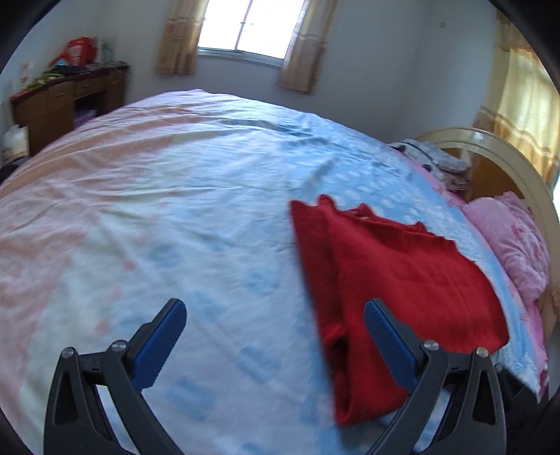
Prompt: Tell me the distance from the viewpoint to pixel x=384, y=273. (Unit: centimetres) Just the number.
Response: 18.5

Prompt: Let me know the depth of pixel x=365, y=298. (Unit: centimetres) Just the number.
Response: 15.9

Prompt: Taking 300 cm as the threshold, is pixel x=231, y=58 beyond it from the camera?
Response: no

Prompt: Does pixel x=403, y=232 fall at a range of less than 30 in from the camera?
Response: yes

